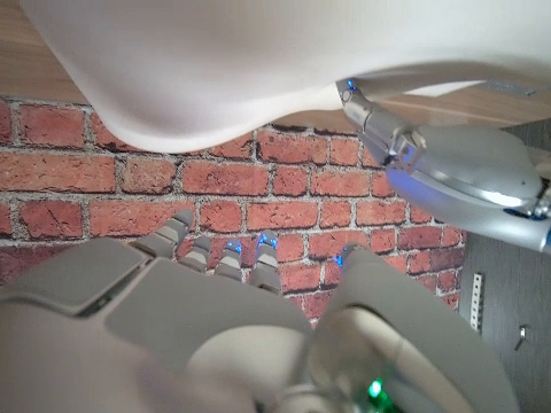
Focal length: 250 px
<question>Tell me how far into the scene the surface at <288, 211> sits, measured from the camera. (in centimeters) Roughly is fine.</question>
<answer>58 centimeters</answer>
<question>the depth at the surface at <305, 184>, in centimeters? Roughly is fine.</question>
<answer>60 centimeters</answer>
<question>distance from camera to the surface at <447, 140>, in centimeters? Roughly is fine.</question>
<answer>16 centimeters</answer>
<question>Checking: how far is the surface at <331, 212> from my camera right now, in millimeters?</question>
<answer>633 millimeters</answer>
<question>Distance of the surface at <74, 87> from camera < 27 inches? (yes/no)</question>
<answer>yes</answer>
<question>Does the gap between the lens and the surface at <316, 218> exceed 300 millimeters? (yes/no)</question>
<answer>yes</answer>
